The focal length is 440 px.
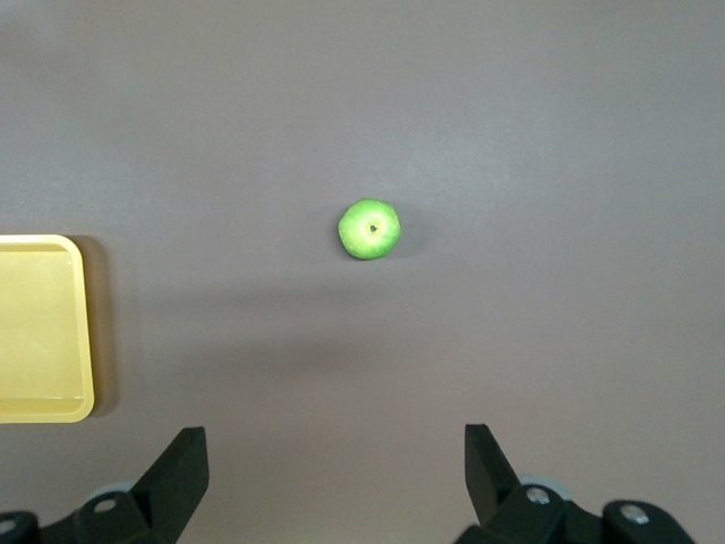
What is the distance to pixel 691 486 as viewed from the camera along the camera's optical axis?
0.623 metres

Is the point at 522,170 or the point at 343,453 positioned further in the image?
the point at 343,453

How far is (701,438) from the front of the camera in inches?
24.18

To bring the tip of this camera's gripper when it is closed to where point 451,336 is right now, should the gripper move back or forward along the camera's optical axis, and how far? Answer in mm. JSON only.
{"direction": "forward", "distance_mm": 446}

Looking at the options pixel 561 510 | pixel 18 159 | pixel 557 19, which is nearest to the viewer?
pixel 561 510

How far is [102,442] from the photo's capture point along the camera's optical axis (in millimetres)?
645

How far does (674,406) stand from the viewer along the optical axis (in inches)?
24.02

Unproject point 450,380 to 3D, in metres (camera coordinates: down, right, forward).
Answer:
(0.150, 0.120, 0.617)

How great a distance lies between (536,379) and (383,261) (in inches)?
10.68

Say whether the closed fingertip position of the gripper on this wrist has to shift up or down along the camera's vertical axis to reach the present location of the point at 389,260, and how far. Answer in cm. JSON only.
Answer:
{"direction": "up", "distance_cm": 7.8}

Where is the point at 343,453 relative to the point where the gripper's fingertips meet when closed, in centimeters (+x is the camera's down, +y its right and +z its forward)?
(20.2, -2.0, 47.1)

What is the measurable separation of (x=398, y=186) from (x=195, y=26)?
13.38 inches

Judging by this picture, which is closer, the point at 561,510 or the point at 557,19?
the point at 561,510

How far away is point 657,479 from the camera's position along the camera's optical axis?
0.624 metres

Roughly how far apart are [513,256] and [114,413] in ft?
2.017

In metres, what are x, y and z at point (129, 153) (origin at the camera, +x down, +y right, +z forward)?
(-0.164, -0.322, 0.594)

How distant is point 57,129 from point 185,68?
197 mm

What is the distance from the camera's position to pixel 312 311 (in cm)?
61.2

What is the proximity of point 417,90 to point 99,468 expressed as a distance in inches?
28.07

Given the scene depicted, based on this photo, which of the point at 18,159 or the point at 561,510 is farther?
the point at 18,159

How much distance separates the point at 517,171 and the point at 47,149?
64.1 centimetres

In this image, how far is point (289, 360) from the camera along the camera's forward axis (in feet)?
2.039

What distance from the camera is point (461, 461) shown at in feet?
2.069

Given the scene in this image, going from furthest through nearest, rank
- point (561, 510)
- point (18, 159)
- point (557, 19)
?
point (18, 159) → point (557, 19) → point (561, 510)

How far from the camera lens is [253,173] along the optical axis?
592mm

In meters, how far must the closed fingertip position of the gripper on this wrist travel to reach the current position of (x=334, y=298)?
0.447

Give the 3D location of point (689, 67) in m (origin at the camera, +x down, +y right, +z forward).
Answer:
(-0.265, 0.416, 0.558)
